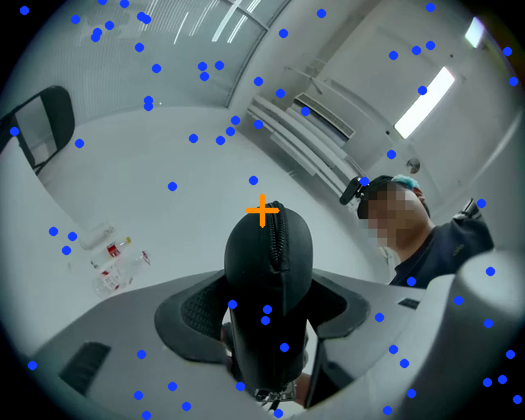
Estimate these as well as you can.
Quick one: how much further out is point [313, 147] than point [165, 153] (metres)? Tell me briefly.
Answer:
0.58 meters.
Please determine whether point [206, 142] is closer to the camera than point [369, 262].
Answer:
yes
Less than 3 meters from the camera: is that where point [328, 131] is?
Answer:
yes
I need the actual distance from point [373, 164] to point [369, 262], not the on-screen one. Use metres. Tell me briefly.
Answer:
I'd say 1.50 meters.
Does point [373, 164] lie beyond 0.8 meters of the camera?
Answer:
yes
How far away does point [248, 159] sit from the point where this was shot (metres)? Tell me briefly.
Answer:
1.39 meters, roughly.
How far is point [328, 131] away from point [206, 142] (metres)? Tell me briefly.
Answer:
My estimate is 1.48 meters.
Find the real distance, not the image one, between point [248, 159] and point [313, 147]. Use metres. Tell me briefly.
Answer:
My estimate is 0.85 meters.
